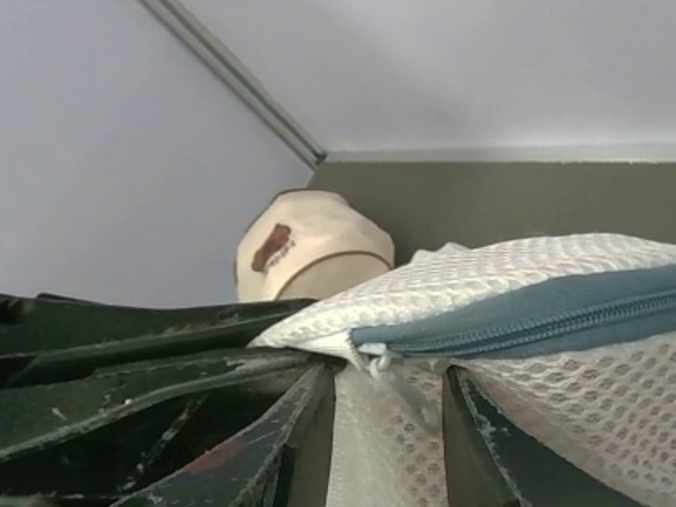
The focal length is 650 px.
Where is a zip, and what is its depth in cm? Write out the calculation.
Pixel: (570, 315)
Endpoints: (559, 276), (570, 350)
Size in the image = sqrt((570 - 559)^2 + (350 - 276)^2) = 75 px
True size: about 1.7 cm
Distance = focal length * true size / size in the image = 650 * 1.7 / 75 = 14.7 cm
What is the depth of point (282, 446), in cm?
9.5
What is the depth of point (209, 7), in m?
0.84
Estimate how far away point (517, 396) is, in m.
0.14
